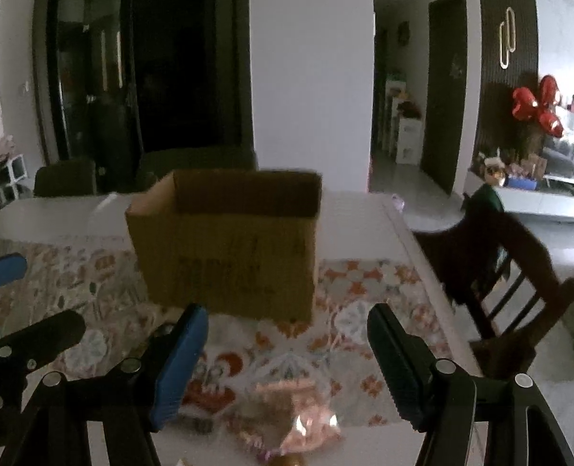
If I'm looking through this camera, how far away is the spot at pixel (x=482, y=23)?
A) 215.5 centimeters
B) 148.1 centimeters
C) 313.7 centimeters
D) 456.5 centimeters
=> B)
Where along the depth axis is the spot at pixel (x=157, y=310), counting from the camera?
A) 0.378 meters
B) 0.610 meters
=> A)
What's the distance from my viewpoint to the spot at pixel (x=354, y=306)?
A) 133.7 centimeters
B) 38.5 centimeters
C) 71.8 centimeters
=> B)
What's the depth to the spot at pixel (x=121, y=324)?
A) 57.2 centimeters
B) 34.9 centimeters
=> B)
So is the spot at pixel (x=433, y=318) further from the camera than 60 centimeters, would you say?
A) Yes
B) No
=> B)
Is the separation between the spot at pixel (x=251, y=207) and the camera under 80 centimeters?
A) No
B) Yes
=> B)
